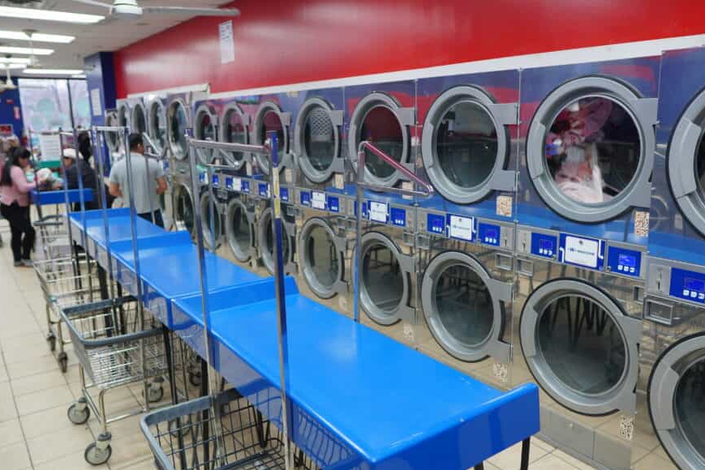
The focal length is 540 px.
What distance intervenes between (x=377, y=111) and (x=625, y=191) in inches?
74.4

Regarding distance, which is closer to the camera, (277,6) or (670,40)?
(670,40)

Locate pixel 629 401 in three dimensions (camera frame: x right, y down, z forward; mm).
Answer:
(1267, 763, 2461)

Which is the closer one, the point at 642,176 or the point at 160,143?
the point at 642,176

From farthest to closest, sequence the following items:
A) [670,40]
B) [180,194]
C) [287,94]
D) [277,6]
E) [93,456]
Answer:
[180,194] → [277,6] → [287,94] → [93,456] → [670,40]

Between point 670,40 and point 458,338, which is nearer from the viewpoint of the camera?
point 670,40

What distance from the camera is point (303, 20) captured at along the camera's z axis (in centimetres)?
504

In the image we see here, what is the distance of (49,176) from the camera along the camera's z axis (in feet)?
24.2

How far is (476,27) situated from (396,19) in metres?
0.81

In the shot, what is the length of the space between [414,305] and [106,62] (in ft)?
30.8

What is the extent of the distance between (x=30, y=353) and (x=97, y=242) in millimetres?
1386

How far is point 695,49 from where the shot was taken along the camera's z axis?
6.12ft

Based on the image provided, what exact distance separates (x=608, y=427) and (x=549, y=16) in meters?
2.20

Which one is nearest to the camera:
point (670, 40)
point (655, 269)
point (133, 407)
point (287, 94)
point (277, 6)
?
point (655, 269)

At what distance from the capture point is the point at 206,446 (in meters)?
2.21

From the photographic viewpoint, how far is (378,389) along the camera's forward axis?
1628 millimetres

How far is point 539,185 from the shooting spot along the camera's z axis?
8.66ft

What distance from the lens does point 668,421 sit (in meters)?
2.14

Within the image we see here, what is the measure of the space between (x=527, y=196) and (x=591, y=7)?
3.51 feet

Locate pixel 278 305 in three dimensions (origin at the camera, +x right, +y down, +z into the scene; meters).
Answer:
(-0.21, 0.20, 1.57)

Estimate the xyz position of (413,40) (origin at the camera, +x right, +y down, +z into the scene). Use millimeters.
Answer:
(444, -1415, 3918)

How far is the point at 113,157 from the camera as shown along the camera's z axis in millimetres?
9125

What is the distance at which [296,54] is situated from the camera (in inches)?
205
